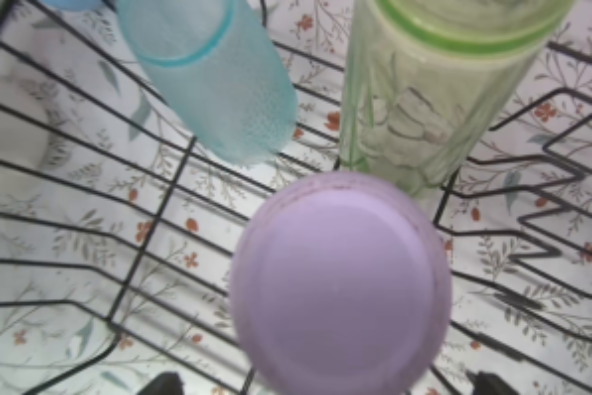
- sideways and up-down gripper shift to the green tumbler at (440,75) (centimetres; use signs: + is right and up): 3.4, 8.2
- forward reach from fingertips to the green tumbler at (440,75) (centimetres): 3.5
